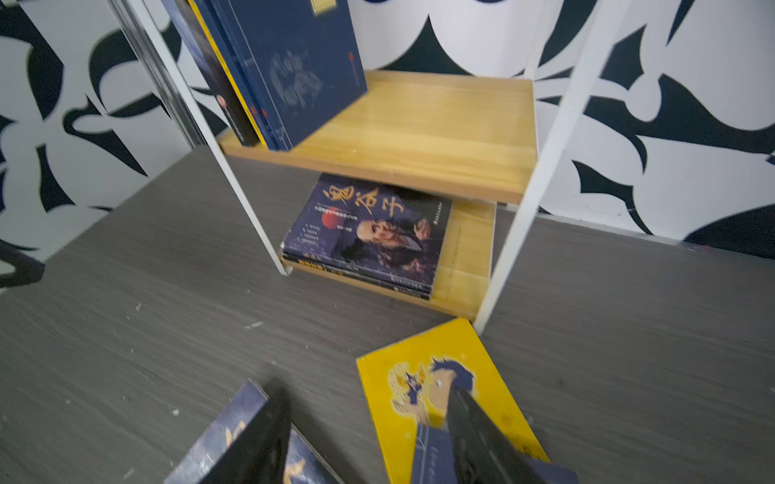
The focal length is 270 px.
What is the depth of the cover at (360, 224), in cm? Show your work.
Actual size ~ 20.5 cm
Endpoints: (303, 208), (441, 247)
Size in pixels = sqrt((441 - 303)**2 + (247 - 208)**2) = 143 px
Depth = focal length * actual size / size in pixels = 270 * 20.5 / 143 = 38.7 cm
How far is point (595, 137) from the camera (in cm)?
39.4
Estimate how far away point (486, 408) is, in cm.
27.6
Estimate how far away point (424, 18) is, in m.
0.382
